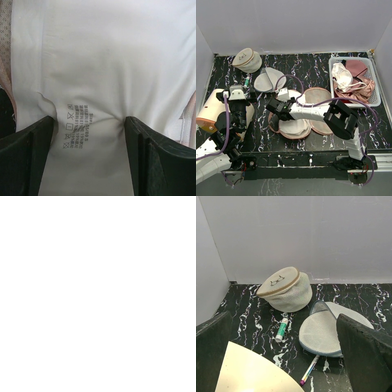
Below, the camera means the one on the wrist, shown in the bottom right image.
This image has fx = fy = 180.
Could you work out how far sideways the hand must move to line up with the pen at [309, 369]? right: 6.0 cm
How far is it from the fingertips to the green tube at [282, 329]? approximately 38.6 cm
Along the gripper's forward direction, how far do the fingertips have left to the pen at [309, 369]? approximately 5.6 cm
